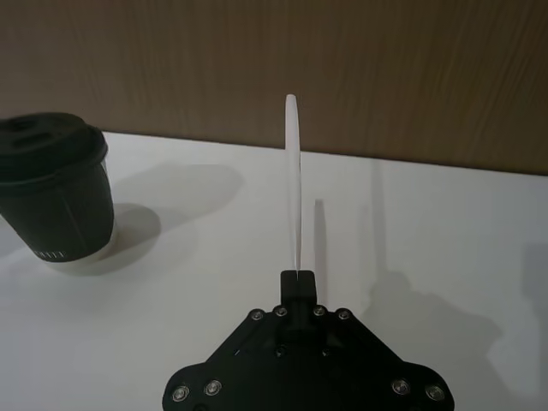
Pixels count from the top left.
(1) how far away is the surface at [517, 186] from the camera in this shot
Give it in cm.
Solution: It's 32.3 centimetres away.
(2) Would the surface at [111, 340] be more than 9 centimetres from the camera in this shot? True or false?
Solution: True
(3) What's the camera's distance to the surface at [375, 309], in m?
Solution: The depth is 0.223 metres.
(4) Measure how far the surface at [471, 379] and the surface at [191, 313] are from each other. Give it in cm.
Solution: It comes to 17.1 centimetres.
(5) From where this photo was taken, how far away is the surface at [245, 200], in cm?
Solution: I'd say 29.4 centimetres.
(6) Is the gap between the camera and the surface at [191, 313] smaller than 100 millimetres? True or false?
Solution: False
